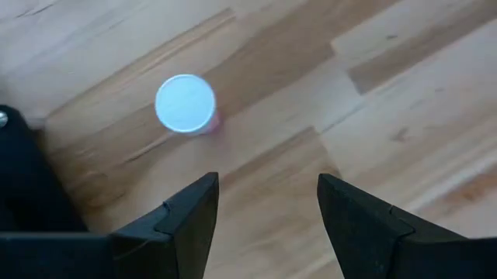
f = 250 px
Q1. What's the lateral misalignment of the white cap relative to the jaws? A rough figure will do.
A1. It comes to 4 centimetres left.

Q2. What's the depth to the white cap? A rough figure will do.
A2. The depth is 11 centimetres.

Q3. From the hand camera, give the white cap's vertical offset from the gripper centerline. A rough figure will do.
A3. Go 3 centimetres up.

